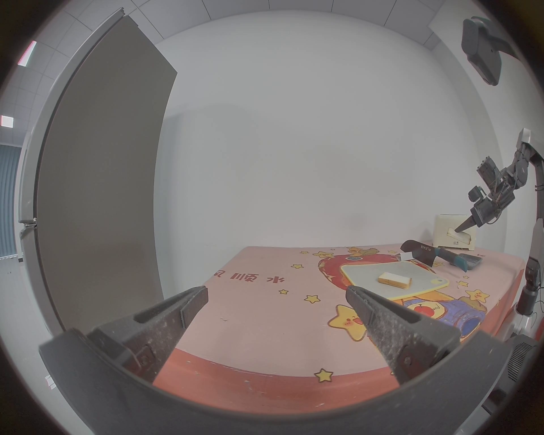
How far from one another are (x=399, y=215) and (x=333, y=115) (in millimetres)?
634

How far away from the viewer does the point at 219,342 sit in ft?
0.52

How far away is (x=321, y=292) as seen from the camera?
0.29 metres

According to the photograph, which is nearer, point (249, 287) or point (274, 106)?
point (249, 287)

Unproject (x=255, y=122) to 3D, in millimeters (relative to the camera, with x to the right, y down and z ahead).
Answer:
(-82, -495, 688)

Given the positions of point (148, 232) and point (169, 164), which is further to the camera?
point (169, 164)

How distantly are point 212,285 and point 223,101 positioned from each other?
91.6cm

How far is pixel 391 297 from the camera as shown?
0.23m

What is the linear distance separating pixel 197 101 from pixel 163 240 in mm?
863

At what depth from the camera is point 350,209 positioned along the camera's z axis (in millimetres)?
672

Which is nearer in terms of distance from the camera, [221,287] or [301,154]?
[221,287]

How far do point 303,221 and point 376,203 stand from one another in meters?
0.40

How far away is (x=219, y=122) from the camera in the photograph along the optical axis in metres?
0.70

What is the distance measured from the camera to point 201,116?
27.77 inches

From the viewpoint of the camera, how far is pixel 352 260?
0.48m

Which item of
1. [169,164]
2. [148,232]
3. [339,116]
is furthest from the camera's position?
[169,164]

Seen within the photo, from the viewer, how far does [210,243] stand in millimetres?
725

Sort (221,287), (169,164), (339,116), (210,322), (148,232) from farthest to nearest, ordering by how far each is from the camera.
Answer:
(169,164), (339,116), (148,232), (221,287), (210,322)

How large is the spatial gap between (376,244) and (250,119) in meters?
0.92

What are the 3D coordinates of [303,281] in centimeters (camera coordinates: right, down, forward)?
(7.7, 15.7, 34.8)

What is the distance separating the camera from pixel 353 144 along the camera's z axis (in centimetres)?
65.8

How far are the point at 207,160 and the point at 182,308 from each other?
787 millimetres

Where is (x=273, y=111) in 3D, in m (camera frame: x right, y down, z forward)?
(0.007, -0.559, 0.678)
